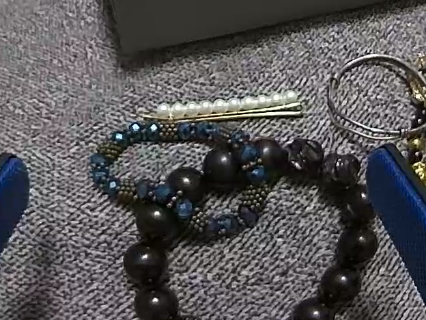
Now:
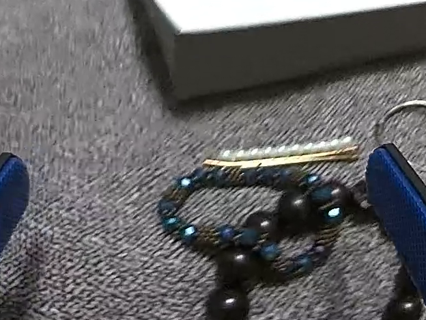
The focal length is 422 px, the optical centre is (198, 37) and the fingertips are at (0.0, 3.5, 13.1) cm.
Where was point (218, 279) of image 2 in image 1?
[139, 234]
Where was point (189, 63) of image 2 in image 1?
[131, 17]
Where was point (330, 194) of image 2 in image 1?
[258, 152]
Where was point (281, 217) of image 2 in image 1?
[205, 174]
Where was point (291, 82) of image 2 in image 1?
[246, 34]
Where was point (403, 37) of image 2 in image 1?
out of view
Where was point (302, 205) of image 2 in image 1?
[228, 163]
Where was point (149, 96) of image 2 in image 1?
[104, 52]
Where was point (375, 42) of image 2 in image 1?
out of view
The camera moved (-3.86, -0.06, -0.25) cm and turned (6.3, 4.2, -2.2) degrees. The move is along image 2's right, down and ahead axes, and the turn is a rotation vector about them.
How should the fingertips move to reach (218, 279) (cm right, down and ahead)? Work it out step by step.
Match in image 1: (139, 234)
Lens distortion: too large to triangulate
Estimated depth ≈ 12.3 cm
Right of the camera ≈ 0.6 cm
Down from the camera ≈ 8.0 cm
From the fingertips = (right, down, depth) − fingertips = (0.6, 8.0, 12.3) − (0.0, 3.5, 13.1) = (0.6, 4.5, -0.8) cm
Is that point where the fingertips would close? no
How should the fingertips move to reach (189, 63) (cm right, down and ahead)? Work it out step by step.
Match in image 1: (131, 17)
Lens distortion: small
Without the rotation = (131, 17) rotated by (-6.3, -4.2, 2.2) degrees = (99, 60)
Shift in x = 99 − 189 = -90 px
Pixels from centre = 99 − 198 = -99 px
Depth = (focal length × move right − pixels from centre × move ahead) / shift = (422 × (-3.86) − (-99) × (-0.25)) / (-90) = (-1628.92 − 24.75) / (-90) = -1653.67 / (-90) = 18.4 cm
Right of the camera = (x − centre x) × depth / focal length = (189 − 198) × 18.4 / 422 = -0.4 cm
Down from the camera = (y − centre y) × depth / focal length = (63 − 37) × 18.4 / 422 = 1.1 cm
From the fingertips = (right, down, depth) − fingertips = (-0.4, 1.1, 18.4) − (0.0, 3.5, 13.1) = (-0.4, -2.4, 5.3) cm
Is that point where the fingertips would close? no
